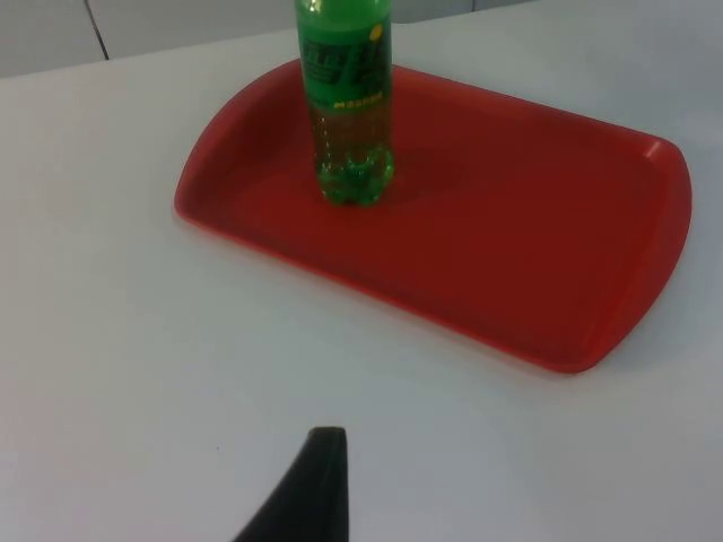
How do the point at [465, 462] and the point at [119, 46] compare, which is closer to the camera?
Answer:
the point at [465, 462]
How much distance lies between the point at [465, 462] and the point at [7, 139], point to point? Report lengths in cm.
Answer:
approximately 49.7 centimeters
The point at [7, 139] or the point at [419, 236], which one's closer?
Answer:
the point at [419, 236]
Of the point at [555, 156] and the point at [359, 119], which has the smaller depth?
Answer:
the point at [359, 119]
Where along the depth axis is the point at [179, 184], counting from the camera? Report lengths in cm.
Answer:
approximately 55.4 centimeters
